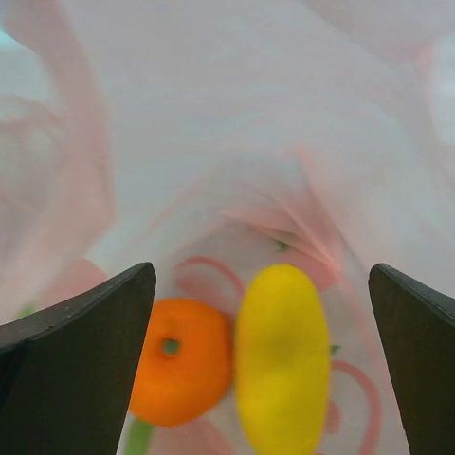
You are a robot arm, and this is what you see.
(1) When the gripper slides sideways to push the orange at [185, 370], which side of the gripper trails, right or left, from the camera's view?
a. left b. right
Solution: b.
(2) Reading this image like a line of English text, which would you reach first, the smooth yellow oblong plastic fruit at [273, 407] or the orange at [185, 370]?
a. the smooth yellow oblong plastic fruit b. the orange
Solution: b.
